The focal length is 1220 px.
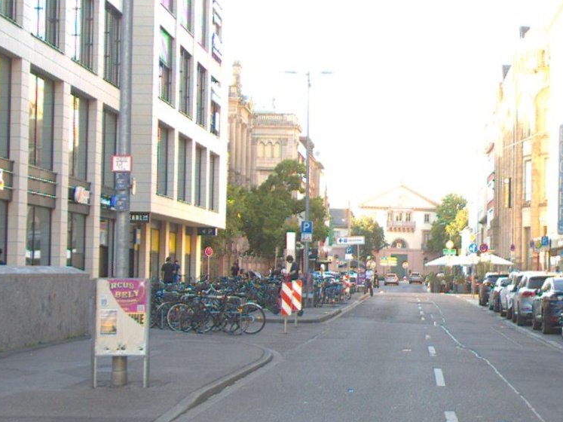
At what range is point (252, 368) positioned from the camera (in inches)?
779

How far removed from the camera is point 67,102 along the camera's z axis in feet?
157

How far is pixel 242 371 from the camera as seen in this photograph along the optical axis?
1895 centimetres

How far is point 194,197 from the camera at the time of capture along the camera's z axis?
67801 mm

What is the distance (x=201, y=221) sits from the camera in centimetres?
7003

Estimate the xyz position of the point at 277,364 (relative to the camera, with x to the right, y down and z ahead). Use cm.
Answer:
(-6, 260, 2173)

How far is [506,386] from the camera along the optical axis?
58.7 feet

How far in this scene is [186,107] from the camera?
67625 millimetres

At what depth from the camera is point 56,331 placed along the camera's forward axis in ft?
75.3

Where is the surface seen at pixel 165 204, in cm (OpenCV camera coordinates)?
(-561, -30, 6026)

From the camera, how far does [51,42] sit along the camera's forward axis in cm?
4788

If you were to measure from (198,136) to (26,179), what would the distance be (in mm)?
26420

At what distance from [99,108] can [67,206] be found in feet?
20.0

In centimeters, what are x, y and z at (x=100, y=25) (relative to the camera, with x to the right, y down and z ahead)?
(-760, -746, 5272)
